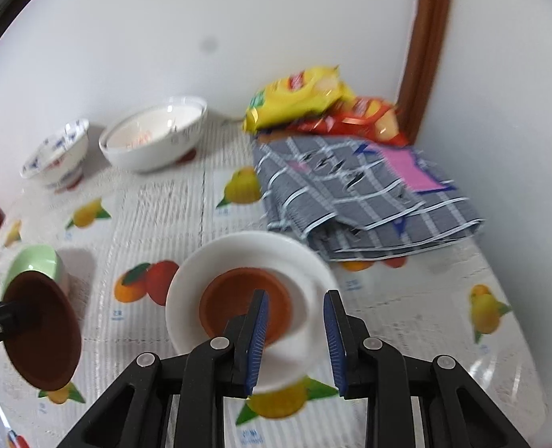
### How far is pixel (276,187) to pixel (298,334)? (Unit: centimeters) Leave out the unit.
14.5

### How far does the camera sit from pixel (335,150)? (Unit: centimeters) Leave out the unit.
31.1

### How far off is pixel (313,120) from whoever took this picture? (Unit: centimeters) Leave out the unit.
38.7

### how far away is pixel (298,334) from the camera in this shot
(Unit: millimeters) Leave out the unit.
167

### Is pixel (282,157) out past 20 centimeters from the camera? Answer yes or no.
Yes

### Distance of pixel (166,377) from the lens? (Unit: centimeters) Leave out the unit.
6.1

